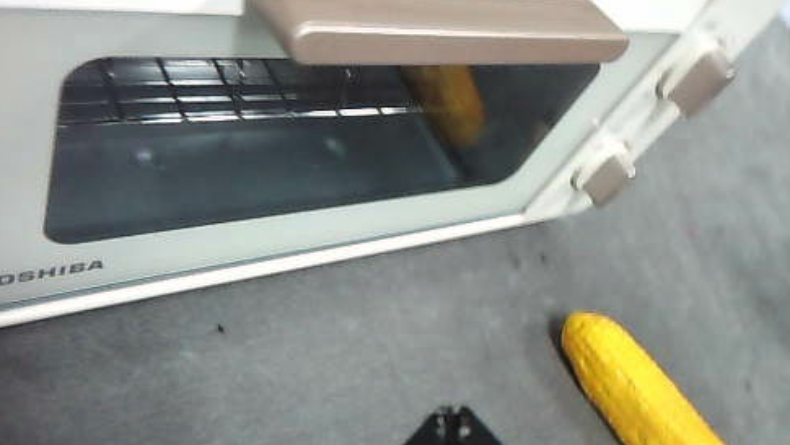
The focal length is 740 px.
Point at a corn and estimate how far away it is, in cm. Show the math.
Location: (650, 416)
Edge pixels: (620, 441), (680, 391)
Span in the image = √((680 - 620)² + (441 - 391)²) = 78 px
Real span ≈ 4.4 cm
Distance = focal length × real span / span in the image = 740 × 4.4 / 78 = 41.7 cm
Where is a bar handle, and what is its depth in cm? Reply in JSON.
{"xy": [437, 23], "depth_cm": 21.3}
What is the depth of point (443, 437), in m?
0.115
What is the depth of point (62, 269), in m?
0.272
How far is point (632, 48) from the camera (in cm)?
32.6
